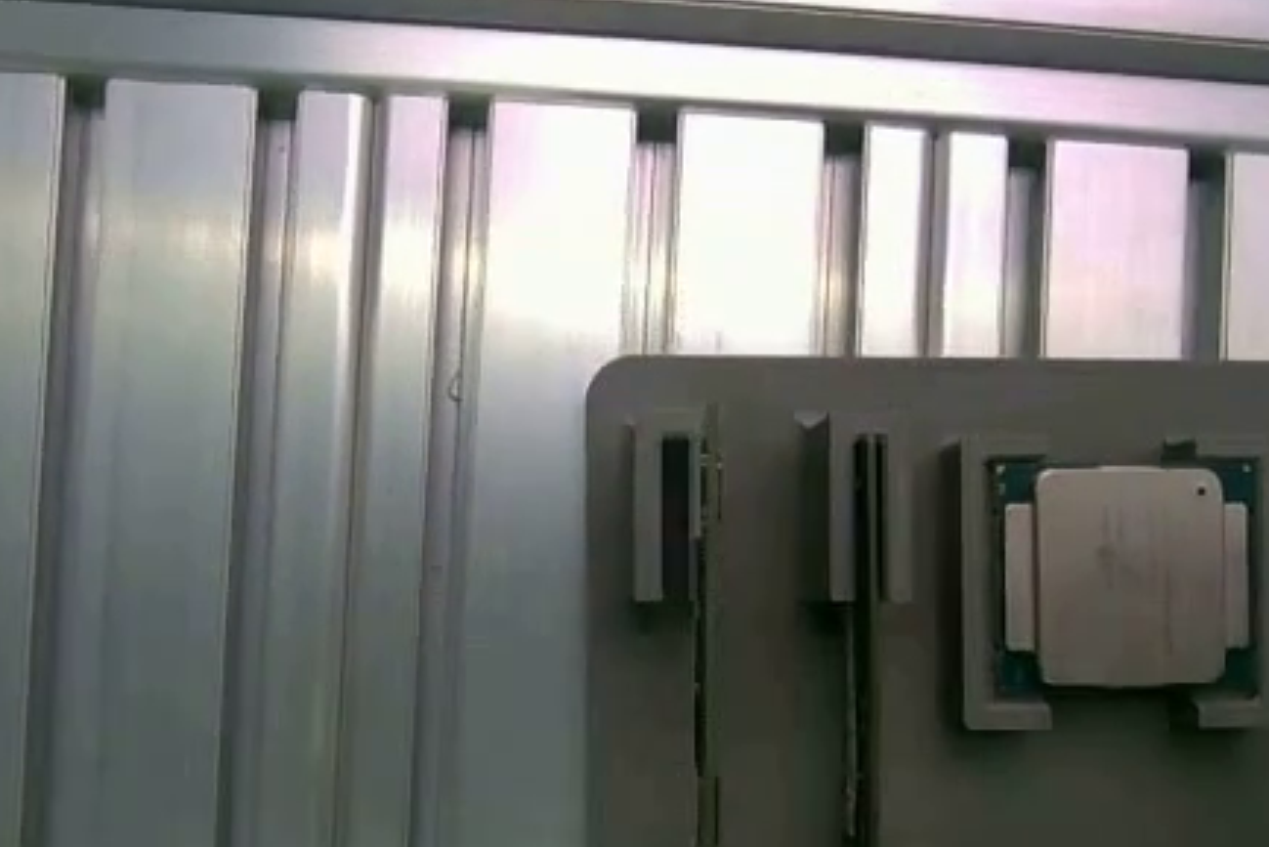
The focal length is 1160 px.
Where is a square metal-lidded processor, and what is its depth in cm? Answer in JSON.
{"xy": [1132, 540], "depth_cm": 22.4}
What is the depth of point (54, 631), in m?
0.236
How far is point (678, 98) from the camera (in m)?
0.244
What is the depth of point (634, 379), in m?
0.236
